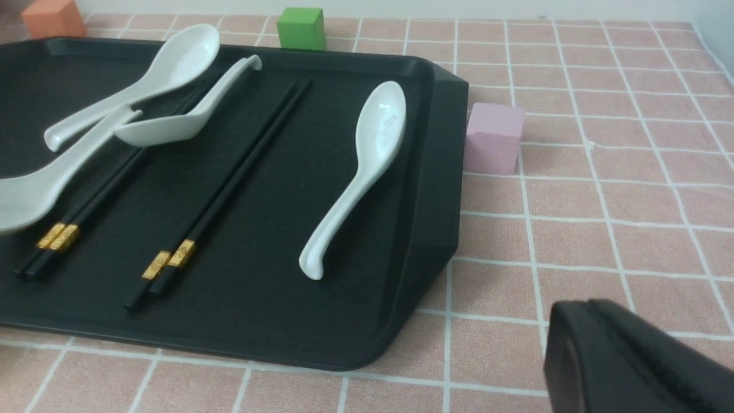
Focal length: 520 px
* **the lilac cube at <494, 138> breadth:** 4 cm
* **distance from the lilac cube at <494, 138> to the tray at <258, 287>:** 19 cm
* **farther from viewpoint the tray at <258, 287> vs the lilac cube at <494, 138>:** the lilac cube
